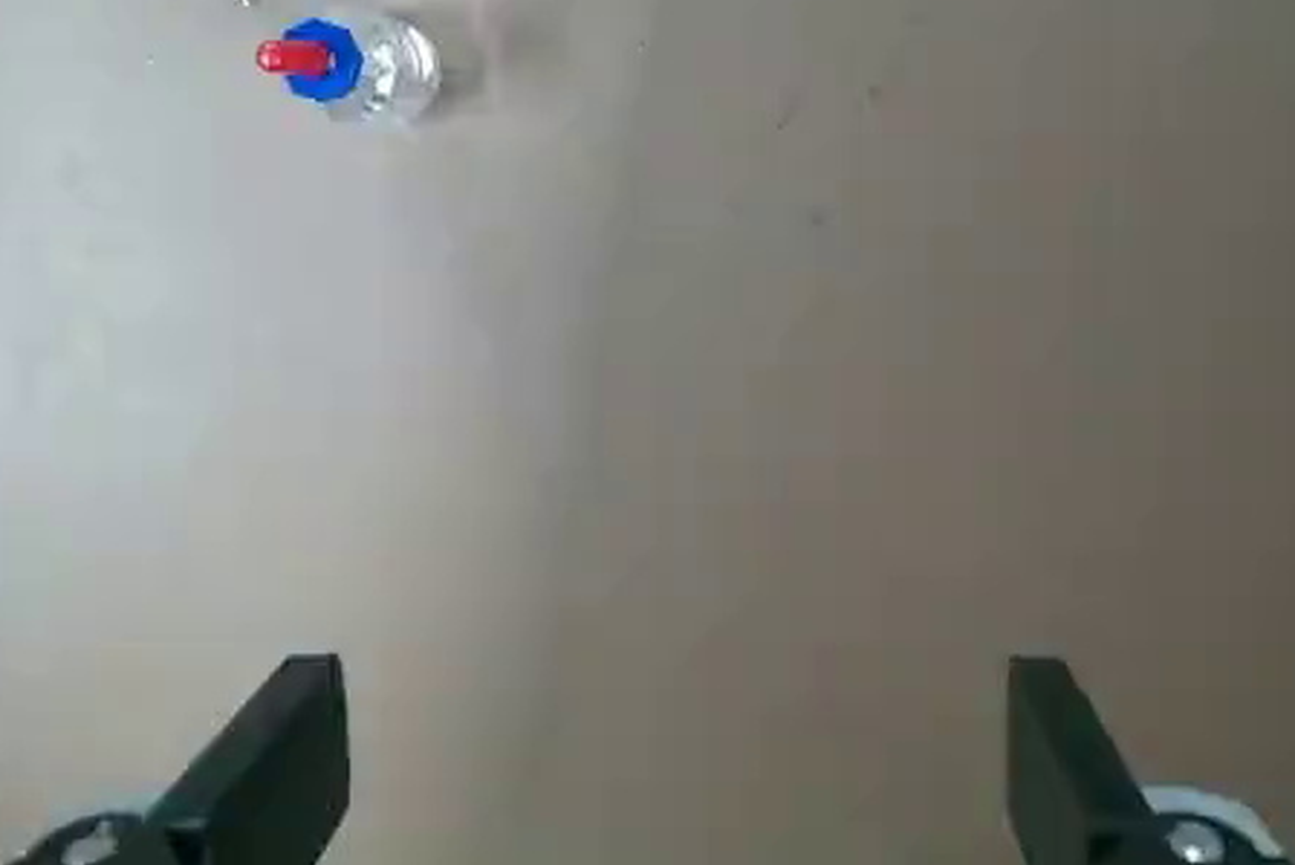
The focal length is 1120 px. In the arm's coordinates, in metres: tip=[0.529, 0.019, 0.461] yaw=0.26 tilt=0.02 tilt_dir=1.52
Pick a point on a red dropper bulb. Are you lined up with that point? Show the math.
Red dropper bulb: pixel (284, 56)
Where the gripper would land: (729, 296)
Error right in the image ≈ -0.186 m
Error up in the image ≈ 0.120 m
Image right, in the arm's axes = (cos(yaw), sin(yaw)) = (cos(0.26), sin(0.26)) = (0.966, 0.257)
Image up, in the arm's axes = (-sin(yaw), cos(yaw)) = (-0.257, 0.966)
Move = error right × image right + error up × image up = -0.186 × (0.966, 0.257) + 0.120 × (-0.257, 0.966) = (-0.211, 0.068) m
New position = tip + move = (0.529, 0.019) + (-0.211, 0.068) = (0.318, 0.087) m
Length of the move = √((-0.211)² + 0.068²) = 0.222 m
Lined up (within 0.02 m)? 0.222 ≥ 0.02, so no
